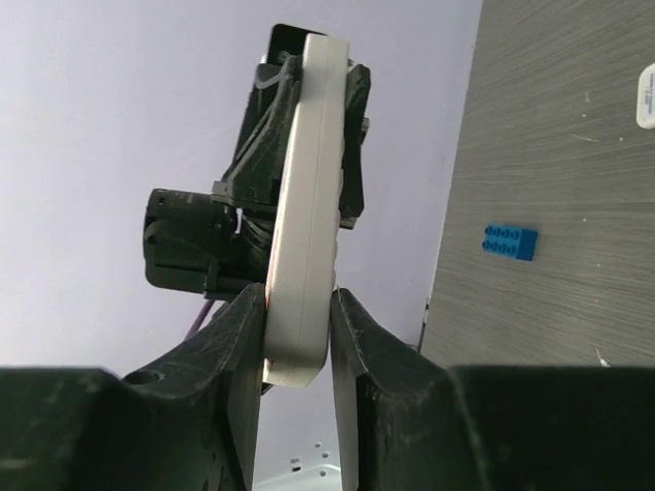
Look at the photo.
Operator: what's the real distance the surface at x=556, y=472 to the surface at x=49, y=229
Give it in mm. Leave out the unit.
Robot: 741
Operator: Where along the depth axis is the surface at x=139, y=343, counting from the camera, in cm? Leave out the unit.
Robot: 67.8
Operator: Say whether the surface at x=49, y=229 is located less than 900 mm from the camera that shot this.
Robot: Yes.
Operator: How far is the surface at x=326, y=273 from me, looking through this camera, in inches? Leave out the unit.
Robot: 5.6
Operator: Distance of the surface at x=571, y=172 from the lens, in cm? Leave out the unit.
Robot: 43.3
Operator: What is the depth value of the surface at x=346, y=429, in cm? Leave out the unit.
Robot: 9.4
